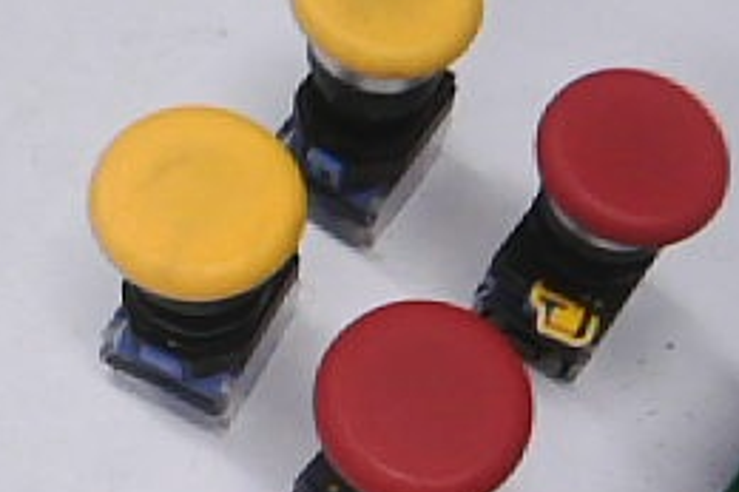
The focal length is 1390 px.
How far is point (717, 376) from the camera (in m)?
0.330
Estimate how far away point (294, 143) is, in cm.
31.0
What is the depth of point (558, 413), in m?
0.320
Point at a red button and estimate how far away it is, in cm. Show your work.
Pixel: (424, 399)
Opposite edges: (316, 408), (530, 408)
Apparent size = 530 - 316 = 214 px
Actual size ~ 3.7 cm
Distance from the camera = focal length * actual size / apparent size = 1390 * 3.7 / 214 = 24.0 cm
